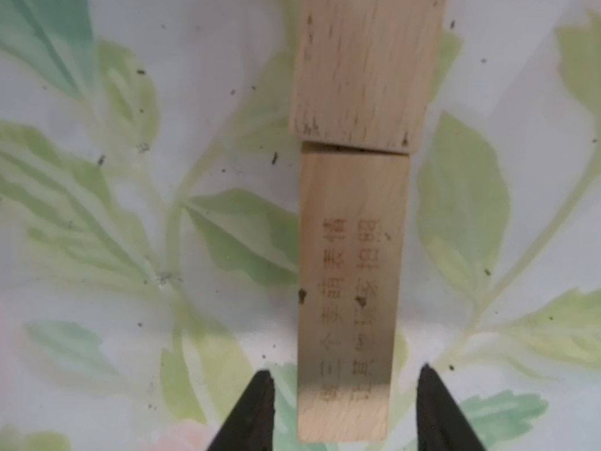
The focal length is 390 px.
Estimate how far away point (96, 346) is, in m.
0.109
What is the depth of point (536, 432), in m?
0.128
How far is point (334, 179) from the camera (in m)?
0.086
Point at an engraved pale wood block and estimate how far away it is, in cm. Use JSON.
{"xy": [351, 182], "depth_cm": 8.7}
